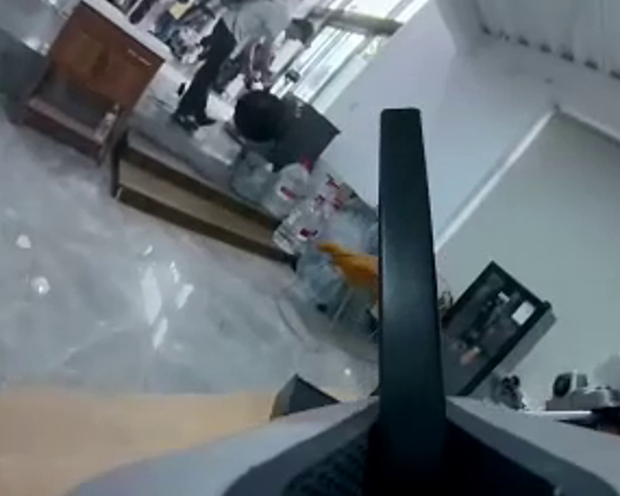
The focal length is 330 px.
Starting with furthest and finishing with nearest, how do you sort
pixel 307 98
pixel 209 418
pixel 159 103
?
1. pixel 307 98
2. pixel 159 103
3. pixel 209 418

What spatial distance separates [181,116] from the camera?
2.877m

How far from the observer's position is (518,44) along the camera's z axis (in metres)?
2.392

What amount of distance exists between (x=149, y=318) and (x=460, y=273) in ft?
7.222

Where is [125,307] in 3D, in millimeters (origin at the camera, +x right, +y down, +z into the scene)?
(-754, 238, 1325)

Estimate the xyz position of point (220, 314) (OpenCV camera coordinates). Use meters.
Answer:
(-0.457, 0.333, 1.711)

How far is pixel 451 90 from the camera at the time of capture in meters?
2.891

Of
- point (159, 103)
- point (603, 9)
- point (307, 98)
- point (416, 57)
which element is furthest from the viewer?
point (307, 98)

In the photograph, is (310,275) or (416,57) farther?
(416,57)

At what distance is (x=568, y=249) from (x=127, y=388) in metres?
2.700

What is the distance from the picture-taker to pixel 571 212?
198.7 centimetres

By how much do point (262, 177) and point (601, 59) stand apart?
9.650ft

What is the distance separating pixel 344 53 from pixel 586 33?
394.5 centimetres

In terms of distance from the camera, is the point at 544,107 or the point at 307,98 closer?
the point at 544,107

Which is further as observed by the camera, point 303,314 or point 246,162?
point 246,162

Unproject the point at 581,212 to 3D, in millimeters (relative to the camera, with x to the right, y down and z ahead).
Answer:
(2039, -270, 1928)

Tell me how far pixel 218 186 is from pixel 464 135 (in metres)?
2.141

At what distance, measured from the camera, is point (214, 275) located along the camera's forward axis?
77.44 inches

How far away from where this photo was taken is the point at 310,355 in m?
1.897

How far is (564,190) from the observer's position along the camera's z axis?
2.064 m

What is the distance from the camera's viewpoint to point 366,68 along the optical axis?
12.788 ft

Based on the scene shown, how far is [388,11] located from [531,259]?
4.701 m

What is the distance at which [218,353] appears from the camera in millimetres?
1466
